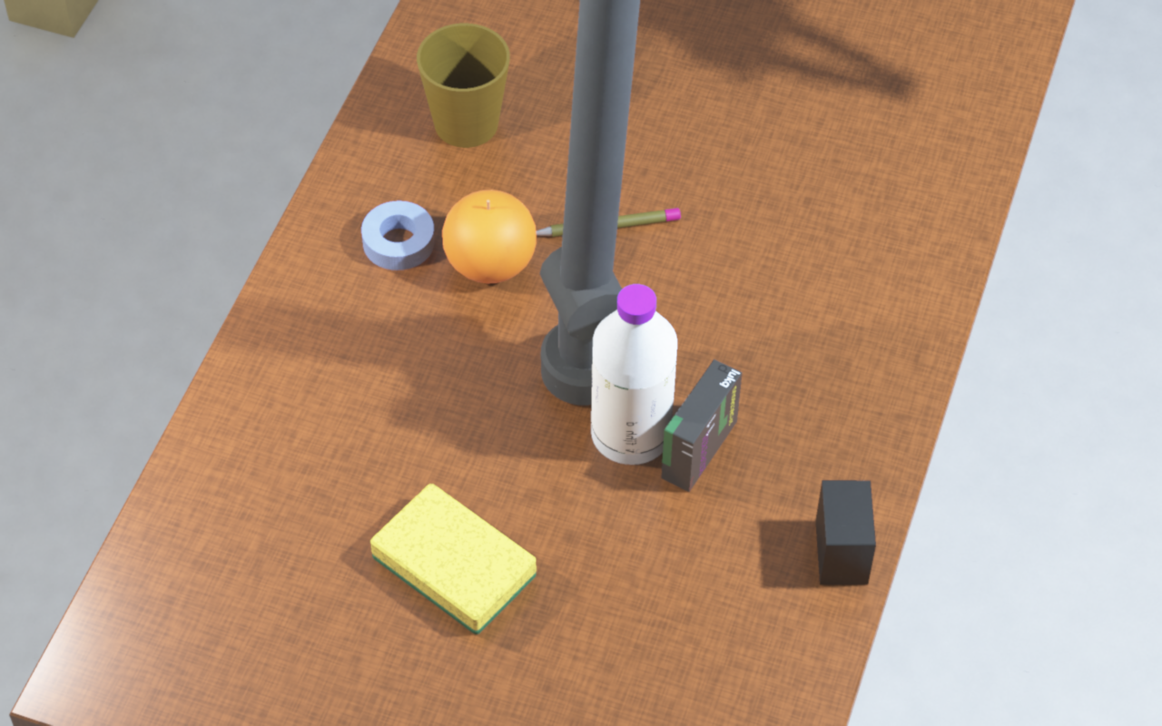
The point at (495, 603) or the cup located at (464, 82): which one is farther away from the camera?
the cup located at (464, 82)

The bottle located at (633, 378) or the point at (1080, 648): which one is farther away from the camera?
the point at (1080, 648)

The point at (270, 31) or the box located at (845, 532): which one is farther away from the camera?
the point at (270, 31)

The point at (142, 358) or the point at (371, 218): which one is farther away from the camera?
the point at (142, 358)

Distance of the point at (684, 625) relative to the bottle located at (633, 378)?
0.20 m

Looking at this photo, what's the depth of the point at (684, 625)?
1.91 m

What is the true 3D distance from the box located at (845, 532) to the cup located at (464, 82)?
0.60 m

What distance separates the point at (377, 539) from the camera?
1.93 m

